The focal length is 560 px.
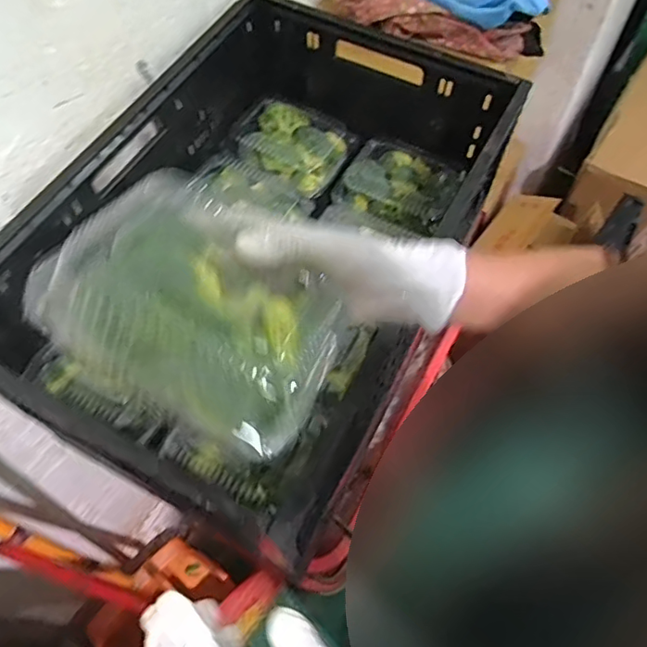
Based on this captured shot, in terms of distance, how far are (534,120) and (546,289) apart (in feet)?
3.29

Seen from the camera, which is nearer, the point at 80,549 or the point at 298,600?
the point at 80,549

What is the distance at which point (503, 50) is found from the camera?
2.733 feet

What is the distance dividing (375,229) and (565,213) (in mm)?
687

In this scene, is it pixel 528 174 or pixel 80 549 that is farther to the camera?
pixel 528 174

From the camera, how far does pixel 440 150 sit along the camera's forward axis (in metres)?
0.79

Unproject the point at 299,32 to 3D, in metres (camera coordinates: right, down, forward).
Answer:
(-0.032, -0.394, 0.756)

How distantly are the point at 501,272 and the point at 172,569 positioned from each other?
1.14 meters

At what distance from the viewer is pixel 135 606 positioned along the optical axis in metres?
0.87

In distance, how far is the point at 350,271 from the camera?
1.227 ft

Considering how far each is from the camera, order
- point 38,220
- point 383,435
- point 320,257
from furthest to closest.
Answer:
1. point 383,435
2. point 38,220
3. point 320,257

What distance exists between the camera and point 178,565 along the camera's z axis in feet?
4.13

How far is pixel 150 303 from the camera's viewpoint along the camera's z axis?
0.30 metres

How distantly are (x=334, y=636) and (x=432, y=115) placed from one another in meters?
1.08

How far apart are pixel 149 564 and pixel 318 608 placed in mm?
385

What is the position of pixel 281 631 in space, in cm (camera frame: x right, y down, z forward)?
(-2.3, 16.6, 29.9)

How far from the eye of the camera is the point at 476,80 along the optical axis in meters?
0.69

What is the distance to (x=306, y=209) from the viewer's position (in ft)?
2.56

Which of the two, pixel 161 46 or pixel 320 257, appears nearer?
pixel 320 257

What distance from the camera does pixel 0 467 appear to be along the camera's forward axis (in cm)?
77.4

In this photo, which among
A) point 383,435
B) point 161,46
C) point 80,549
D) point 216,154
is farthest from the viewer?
point 80,549

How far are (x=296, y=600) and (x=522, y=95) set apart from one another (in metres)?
1.09

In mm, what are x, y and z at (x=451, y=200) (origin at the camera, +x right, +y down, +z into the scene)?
(176, -168, 763)
